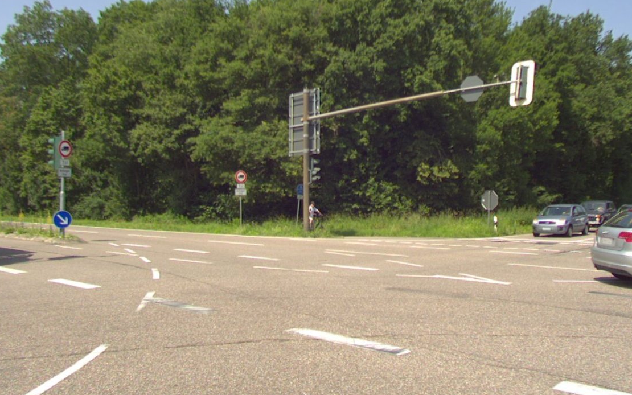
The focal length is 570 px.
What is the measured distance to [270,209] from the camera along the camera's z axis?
39.5m

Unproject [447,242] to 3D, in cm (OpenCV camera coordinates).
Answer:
(530, 178, 2290)

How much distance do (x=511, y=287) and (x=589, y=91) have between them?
42.8 m

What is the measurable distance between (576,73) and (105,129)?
1511 inches

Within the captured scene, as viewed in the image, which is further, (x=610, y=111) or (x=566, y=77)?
(x=610, y=111)

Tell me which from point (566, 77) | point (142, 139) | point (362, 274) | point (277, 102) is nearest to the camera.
point (362, 274)

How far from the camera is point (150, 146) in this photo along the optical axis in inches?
1508

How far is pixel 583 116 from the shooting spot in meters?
44.3

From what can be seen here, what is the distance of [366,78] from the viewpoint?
132 feet

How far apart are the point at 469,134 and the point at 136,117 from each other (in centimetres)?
2483

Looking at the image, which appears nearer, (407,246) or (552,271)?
(552,271)

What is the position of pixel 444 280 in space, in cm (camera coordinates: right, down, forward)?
(238, 149, 1050)

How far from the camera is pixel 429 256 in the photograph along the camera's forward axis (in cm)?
1603

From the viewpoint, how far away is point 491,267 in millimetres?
13031

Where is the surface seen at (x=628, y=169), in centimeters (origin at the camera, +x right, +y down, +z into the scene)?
(3251, -276, 5867)

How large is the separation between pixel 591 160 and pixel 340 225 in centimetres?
3262

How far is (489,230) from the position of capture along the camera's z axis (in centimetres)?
2675

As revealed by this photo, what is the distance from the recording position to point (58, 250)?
1637cm

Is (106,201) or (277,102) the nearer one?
(277,102)

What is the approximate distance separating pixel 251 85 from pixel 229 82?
11.3ft

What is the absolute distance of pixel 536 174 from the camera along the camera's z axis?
1998 inches

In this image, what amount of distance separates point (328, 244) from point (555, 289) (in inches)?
470

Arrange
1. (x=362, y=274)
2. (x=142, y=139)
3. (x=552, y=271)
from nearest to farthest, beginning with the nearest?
(x=362, y=274) < (x=552, y=271) < (x=142, y=139)
